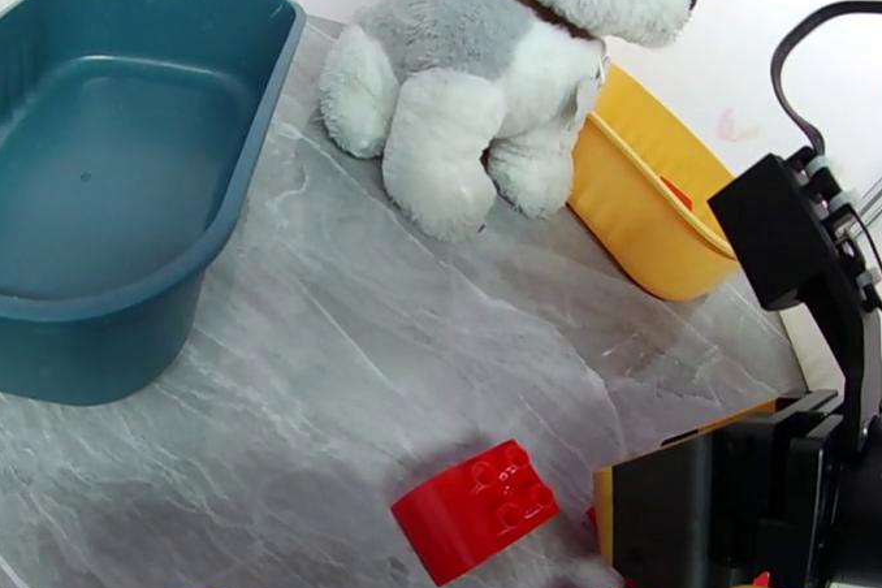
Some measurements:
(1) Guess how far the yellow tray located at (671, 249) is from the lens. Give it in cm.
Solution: Maybe 30.2 cm.
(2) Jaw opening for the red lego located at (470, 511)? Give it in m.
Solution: Something like 0.031 m.
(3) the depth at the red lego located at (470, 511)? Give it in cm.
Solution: It's roughly 16.9 cm from the lens.
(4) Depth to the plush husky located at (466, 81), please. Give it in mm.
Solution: Estimated at 224 mm.
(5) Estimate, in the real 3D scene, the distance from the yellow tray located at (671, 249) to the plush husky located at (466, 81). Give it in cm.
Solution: approx 15.4 cm
